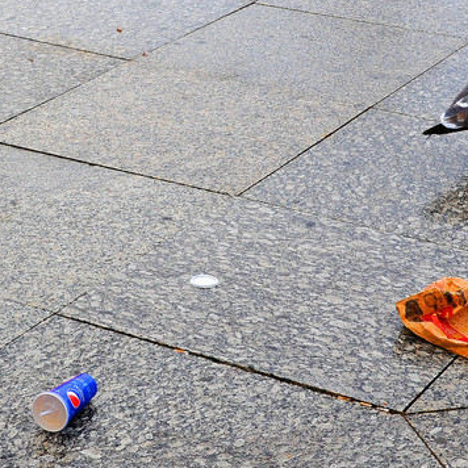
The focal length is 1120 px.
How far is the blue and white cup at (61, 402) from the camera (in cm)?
403.5
